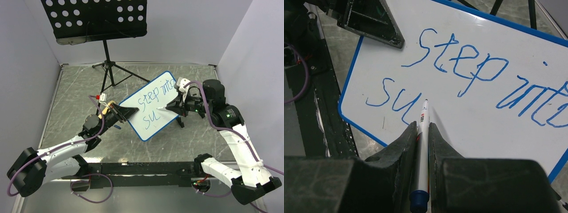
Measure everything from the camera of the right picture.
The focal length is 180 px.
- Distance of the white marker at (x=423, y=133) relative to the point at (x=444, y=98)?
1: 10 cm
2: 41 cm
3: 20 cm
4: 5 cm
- 1
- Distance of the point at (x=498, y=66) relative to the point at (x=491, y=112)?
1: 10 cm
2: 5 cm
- 2
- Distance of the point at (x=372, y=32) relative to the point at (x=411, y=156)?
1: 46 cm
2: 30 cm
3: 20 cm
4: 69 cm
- 3
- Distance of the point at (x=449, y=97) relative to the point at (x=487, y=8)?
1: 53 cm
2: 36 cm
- 1
